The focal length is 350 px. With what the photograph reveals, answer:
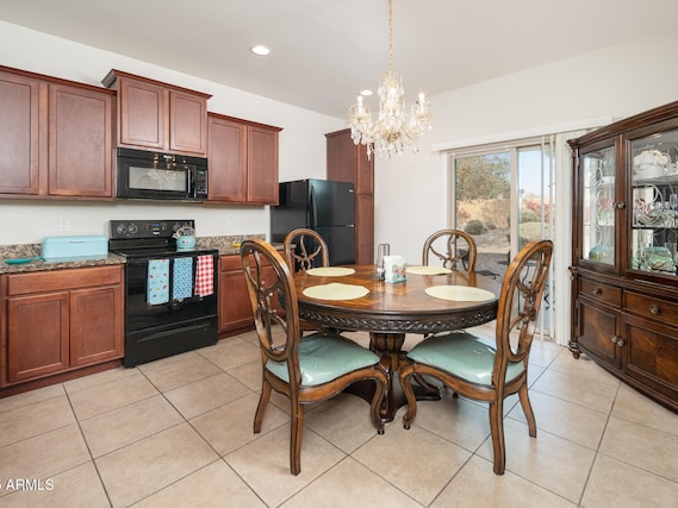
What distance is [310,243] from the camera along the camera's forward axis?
3867mm

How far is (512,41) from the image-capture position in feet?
9.28

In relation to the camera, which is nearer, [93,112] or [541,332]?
[93,112]

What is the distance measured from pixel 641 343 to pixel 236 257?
3.25 m

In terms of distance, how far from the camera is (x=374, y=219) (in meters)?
4.78

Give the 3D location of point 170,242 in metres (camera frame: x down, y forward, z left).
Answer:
(-0.12, 3.45, 1.63)

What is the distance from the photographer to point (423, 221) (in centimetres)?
427

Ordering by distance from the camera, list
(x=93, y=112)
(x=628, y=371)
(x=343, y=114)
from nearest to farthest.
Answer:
1. (x=628, y=371)
2. (x=93, y=112)
3. (x=343, y=114)

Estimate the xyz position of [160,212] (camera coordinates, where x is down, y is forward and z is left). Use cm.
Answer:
(-40, 342, 173)

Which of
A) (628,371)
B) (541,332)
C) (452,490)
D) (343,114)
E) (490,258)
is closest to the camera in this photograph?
(452,490)

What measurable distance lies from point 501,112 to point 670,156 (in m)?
1.70

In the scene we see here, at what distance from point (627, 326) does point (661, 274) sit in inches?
16.6

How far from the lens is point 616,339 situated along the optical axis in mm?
2389

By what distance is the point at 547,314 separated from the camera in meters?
3.40

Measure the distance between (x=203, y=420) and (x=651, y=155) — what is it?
10.8 feet

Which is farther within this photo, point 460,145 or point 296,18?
point 460,145

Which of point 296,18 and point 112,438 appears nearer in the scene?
point 112,438

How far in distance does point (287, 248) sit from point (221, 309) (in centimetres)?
110

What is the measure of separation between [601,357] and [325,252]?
2.27 metres

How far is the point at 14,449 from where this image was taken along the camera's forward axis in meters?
1.81

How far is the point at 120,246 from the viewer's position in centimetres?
311

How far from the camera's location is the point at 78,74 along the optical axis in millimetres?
2965

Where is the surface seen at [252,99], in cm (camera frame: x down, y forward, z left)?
(-180, 409, 101)
